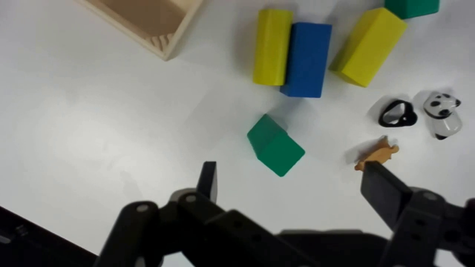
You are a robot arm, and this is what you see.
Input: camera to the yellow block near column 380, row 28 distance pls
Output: about 22.4 cm
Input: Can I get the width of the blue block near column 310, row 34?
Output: about 3.2 cm
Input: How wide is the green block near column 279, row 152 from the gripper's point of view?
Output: about 3.0 cm
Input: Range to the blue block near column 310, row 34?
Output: about 21.9 cm
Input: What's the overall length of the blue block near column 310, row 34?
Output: about 5.9 cm
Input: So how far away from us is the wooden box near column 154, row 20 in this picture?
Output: about 22.9 cm
